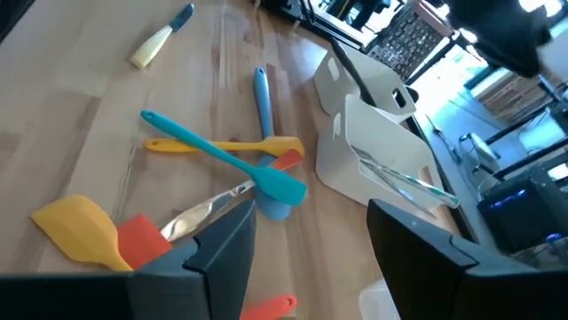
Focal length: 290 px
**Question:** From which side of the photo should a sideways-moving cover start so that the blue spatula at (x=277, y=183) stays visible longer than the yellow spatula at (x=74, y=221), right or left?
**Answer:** Left

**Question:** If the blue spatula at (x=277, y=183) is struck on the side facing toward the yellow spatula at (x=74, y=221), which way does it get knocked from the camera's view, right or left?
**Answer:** Right

